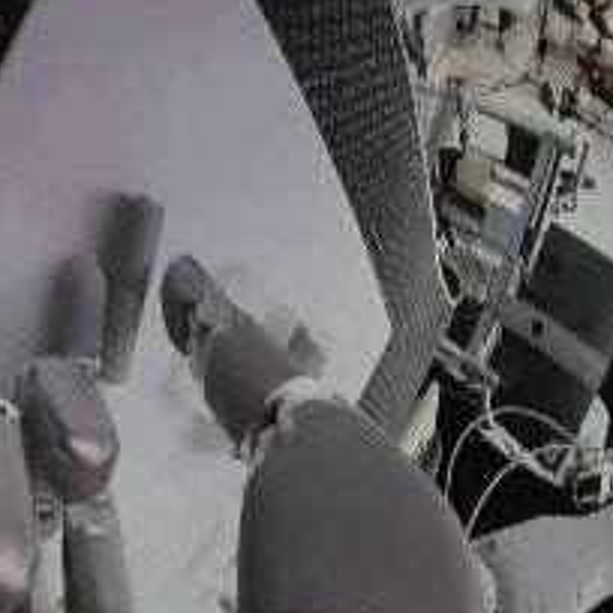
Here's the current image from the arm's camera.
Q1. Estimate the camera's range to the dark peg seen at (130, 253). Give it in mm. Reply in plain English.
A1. 115mm.

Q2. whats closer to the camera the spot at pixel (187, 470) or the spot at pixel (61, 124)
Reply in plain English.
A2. That would be the spot at pixel (61, 124).

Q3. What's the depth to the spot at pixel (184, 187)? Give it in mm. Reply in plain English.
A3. That's 134mm.

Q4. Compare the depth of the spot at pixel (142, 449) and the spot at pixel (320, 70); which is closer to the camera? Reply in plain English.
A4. Closer: the spot at pixel (142, 449)

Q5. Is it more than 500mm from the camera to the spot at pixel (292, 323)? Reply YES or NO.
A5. NO

